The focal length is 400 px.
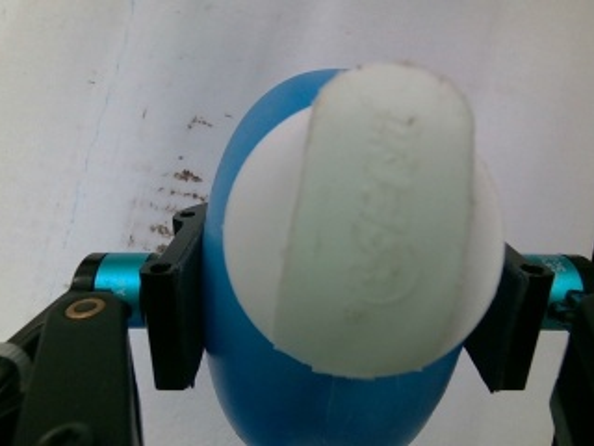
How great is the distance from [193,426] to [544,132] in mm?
264

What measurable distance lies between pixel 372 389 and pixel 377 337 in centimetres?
2.2

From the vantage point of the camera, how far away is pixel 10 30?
0.837 feet

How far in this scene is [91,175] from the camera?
243mm

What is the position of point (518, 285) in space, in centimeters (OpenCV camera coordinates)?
(4.4, 1.2, 8.0)

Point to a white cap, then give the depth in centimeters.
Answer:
(362, 223), 5.8 centimeters

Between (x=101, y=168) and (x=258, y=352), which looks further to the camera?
(x=101, y=168)

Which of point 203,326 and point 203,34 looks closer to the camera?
point 203,326

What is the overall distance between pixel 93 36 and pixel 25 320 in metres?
0.18

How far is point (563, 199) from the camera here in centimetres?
23.2

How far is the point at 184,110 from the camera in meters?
0.25

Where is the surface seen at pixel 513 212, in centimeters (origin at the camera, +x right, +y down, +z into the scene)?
(12.4, -0.6, 23.2)

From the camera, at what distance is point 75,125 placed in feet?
0.81

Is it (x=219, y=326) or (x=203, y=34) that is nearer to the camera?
(x=219, y=326)

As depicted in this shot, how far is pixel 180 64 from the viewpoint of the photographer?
0.824 feet

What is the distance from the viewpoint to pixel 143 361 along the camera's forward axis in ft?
0.75

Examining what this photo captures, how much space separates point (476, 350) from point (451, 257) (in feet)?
0.15

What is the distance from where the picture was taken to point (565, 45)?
240 millimetres
